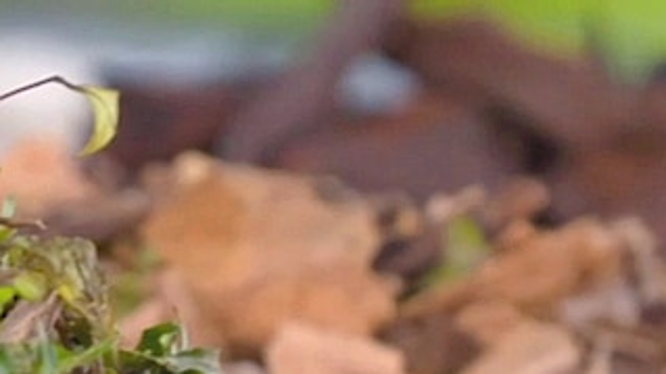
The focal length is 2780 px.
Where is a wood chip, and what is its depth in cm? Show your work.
Position in the image: (268, 253)
Endpoints: (153, 212), (393, 301)
Size in the image = sqrt((393 - 153)^2 + (301 - 212)^2) = 256 px
True size ≈ 7.0 cm
Depth = focal length * true size / size in the image = 2780 * 7.0 / 256 = 76.0 cm
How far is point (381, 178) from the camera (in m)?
0.877
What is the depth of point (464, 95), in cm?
92.5
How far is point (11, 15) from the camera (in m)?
0.981
